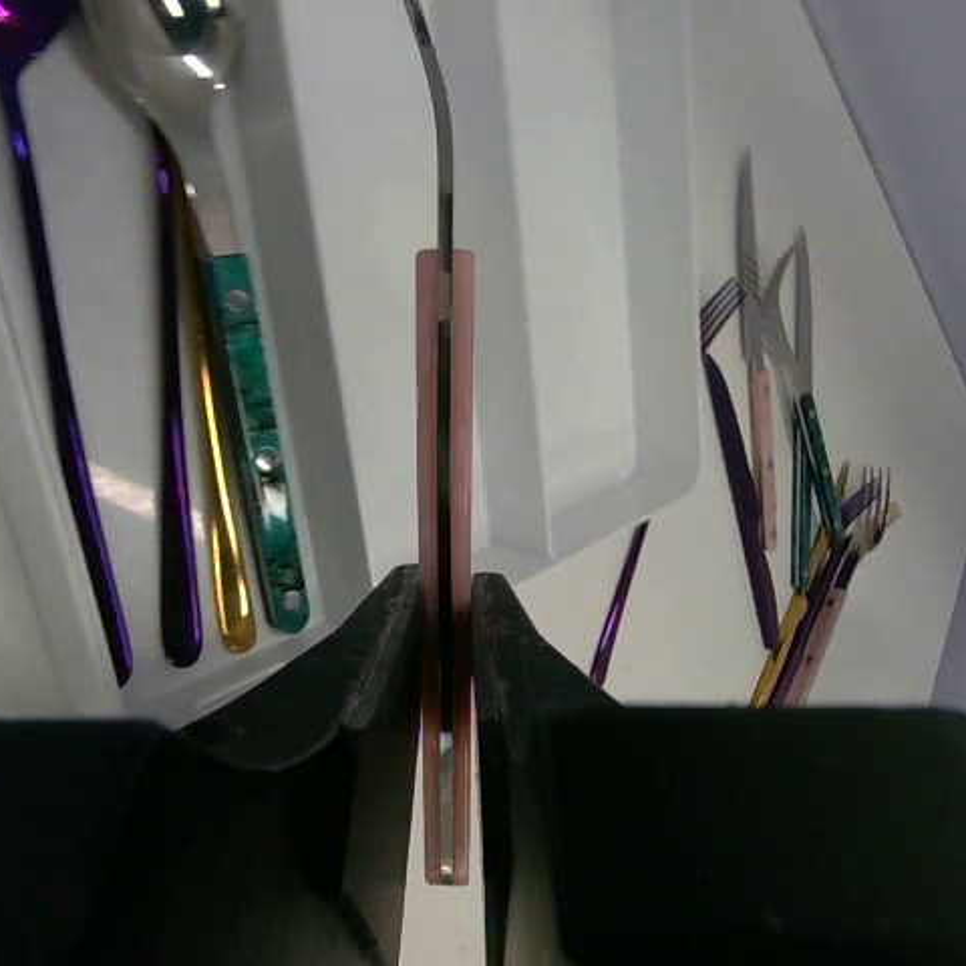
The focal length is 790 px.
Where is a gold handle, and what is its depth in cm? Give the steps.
Location: (234, 604)
Endpoints: (175, 190), (241, 652)
Size in the image = sqrt((241 - 175)**2 + (652 - 190)**2) = 467 px
Physical size ~ 13.4 cm
Depth = focal length * physical size / size in the image = 790 * 13.4 / 467 = 22.7 cm
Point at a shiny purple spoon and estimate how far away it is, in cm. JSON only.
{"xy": [1, 35], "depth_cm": 16.9}
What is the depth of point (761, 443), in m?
0.46
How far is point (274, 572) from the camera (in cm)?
23.8
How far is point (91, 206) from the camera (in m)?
0.20
